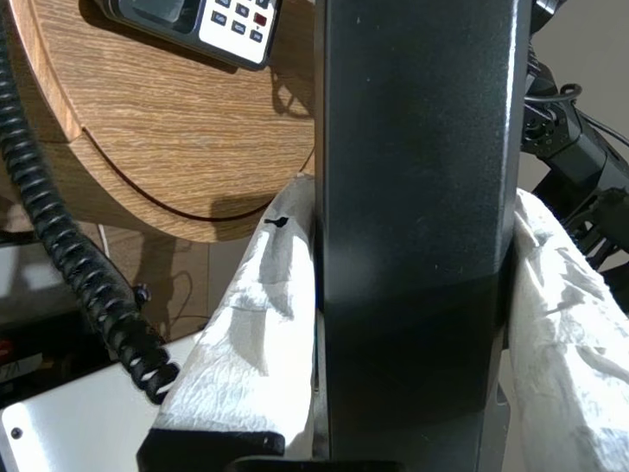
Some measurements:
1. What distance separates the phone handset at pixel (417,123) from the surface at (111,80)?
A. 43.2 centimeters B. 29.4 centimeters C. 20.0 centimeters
B
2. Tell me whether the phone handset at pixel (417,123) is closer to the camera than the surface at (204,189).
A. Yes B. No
A
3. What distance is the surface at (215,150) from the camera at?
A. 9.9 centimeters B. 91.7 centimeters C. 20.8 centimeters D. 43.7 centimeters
D
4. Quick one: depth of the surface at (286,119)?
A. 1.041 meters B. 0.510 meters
B
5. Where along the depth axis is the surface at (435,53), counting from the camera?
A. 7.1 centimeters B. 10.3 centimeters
B
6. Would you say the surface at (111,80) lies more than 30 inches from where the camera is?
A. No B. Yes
A
